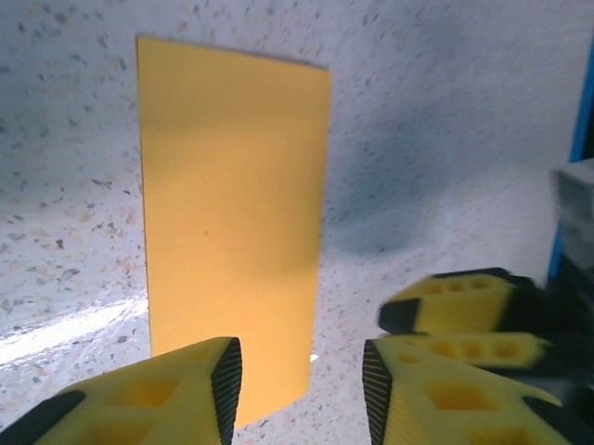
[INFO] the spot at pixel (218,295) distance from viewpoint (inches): 6.9
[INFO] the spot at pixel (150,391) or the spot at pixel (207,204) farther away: spot at pixel (207,204)
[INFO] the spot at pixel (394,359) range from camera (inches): 3.0
